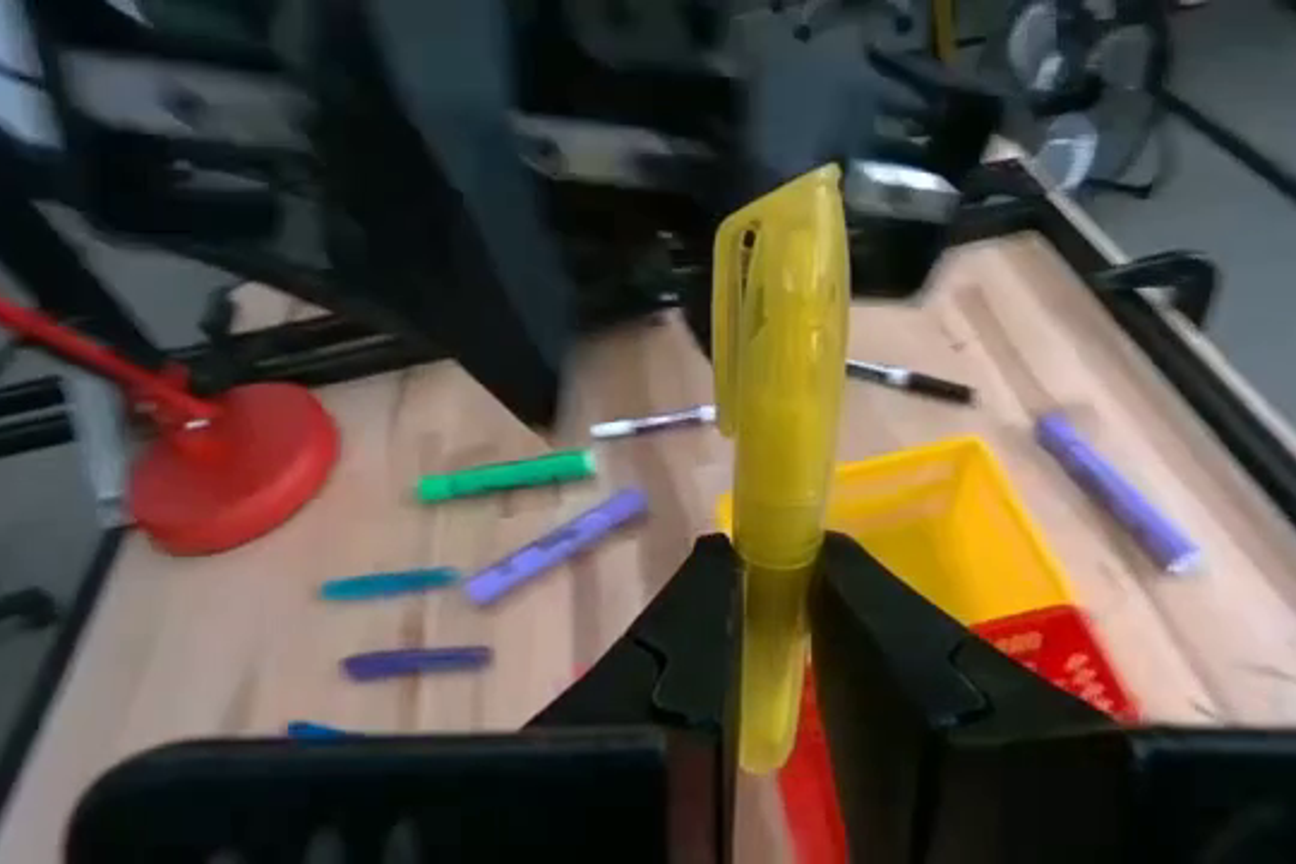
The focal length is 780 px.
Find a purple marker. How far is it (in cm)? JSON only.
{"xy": [543, 553], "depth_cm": 46.8}
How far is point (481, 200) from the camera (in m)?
0.104
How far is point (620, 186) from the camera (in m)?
0.161
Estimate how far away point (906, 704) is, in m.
0.065
